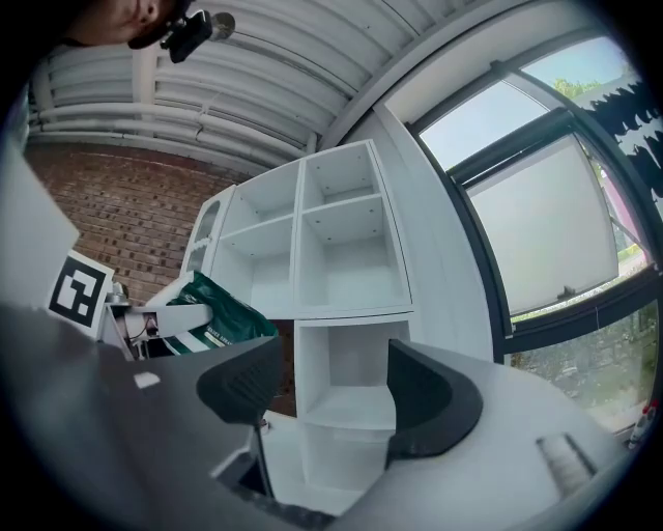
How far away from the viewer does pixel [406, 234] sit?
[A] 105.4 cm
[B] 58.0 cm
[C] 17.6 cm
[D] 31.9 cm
[B] 58.0 cm
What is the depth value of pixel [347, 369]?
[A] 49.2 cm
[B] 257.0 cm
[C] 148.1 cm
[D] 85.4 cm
[A] 49.2 cm
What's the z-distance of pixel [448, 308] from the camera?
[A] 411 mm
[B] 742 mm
[A] 411 mm
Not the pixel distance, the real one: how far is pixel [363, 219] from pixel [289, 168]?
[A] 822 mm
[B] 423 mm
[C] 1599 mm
[B] 423 mm
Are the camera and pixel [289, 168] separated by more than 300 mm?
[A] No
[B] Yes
[B] Yes
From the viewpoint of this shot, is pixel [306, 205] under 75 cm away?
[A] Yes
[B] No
[A] Yes
